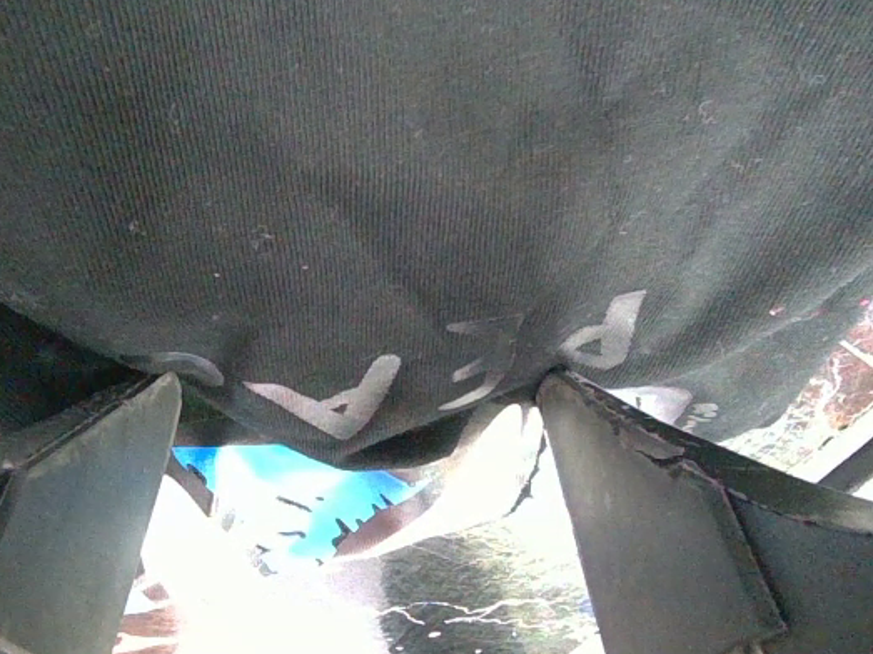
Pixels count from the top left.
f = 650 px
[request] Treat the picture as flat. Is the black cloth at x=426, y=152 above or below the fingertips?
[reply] above
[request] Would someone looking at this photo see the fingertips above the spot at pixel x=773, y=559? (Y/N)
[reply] Y
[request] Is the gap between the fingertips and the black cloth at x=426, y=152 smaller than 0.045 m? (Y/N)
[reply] N
